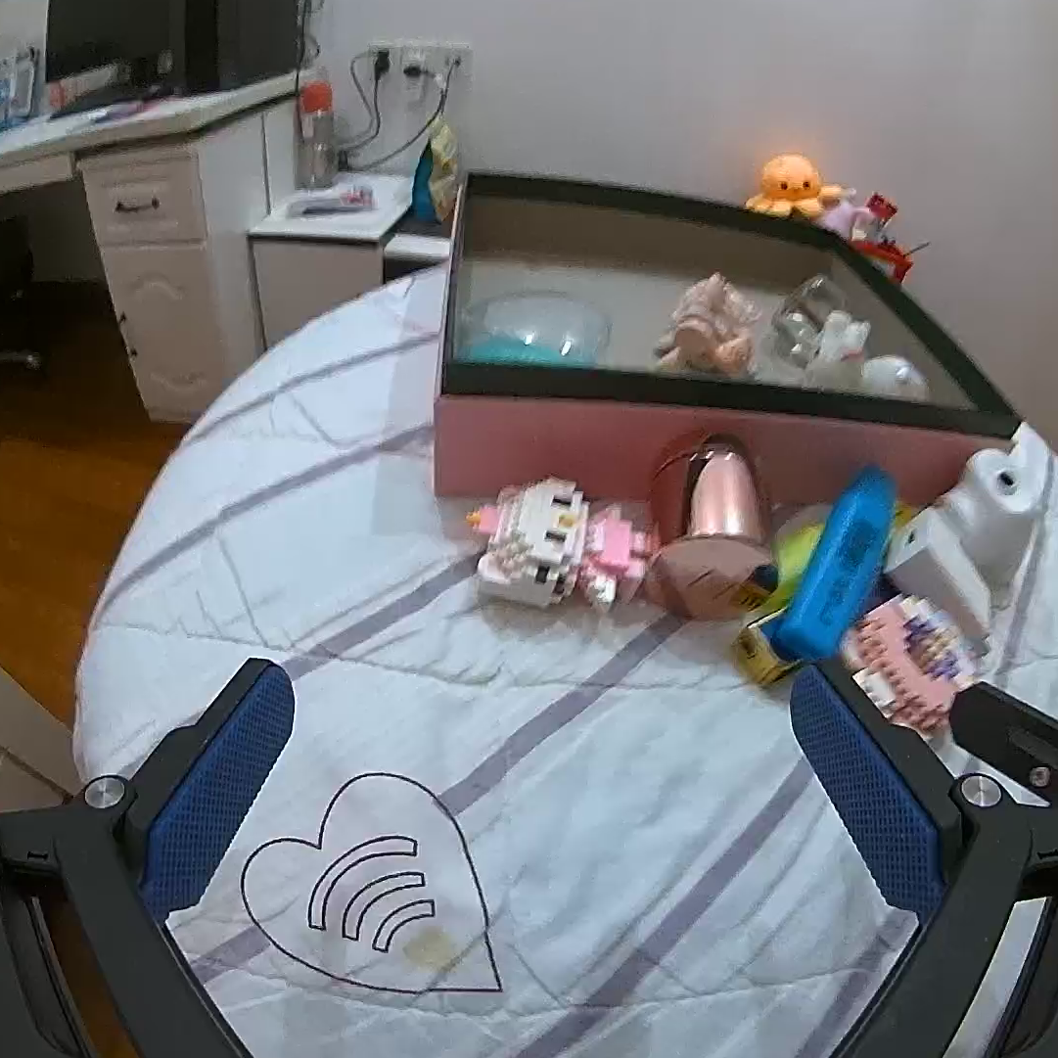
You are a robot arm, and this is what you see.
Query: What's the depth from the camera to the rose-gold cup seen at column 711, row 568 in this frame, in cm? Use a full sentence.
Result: In camera coordinates, the rose-gold cup seen at column 711, row 568 has a depth of 18.9cm.
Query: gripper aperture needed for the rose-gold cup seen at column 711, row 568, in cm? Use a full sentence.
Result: The rose-gold cup seen at column 711, row 568 has a width of 3.9cm.
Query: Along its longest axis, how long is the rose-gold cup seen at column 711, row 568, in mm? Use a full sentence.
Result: The true length of the rose-gold cup seen at column 711, row 568, not its pixel size, is 65mm.
